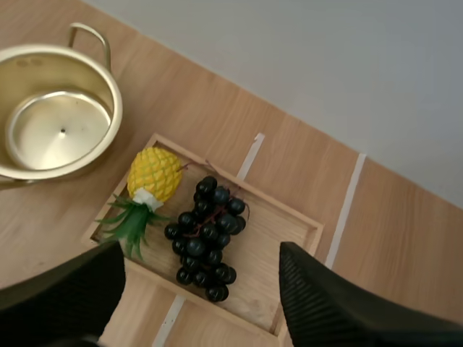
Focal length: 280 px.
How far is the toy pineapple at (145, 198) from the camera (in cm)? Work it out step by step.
Physical size ≈ 10.9 cm
Edge pixels: (122, 239), (172, 153)
Apparent size = √((172 - 122)² + (239 - 153)²) = 99 px
Distance from the camera = focal length · physical size / apparent size = 280 · 10.9 / 99 = 30.8 cm
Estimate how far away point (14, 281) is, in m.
0.307
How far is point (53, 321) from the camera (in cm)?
7.2
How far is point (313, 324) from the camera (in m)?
0.078
